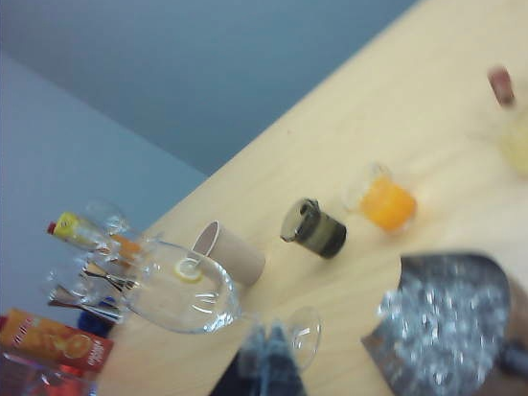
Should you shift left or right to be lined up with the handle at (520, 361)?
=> For alignment with the handle at (520, 361), the direction of travel is right.
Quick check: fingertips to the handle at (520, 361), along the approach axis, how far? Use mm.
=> Along the tool axis, the handle at (520, 361) sits beyond the tool tip by 93 mm.
